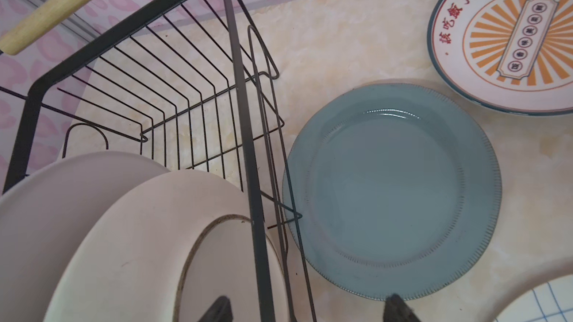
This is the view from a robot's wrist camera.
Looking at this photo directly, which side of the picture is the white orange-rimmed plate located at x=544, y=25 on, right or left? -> right
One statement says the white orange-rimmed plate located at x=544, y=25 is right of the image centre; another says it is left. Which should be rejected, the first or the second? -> the second
